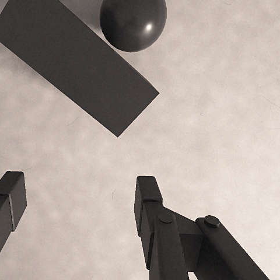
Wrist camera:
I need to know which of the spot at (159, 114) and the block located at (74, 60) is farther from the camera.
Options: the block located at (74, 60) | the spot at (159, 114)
the spot at (159, 114)
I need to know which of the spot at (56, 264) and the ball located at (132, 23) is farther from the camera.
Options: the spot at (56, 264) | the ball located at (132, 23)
the spot at (56, 264)
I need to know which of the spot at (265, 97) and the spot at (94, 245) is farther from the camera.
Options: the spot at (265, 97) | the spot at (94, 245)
the spot at (94, 245)
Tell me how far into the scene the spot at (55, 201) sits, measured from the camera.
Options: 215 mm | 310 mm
215 mm
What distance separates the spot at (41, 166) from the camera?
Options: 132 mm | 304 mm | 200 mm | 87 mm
200 mm
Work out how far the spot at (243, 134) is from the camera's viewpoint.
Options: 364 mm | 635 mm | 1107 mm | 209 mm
209 mm
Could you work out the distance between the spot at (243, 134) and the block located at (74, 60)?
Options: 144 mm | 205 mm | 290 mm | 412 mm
144 mm
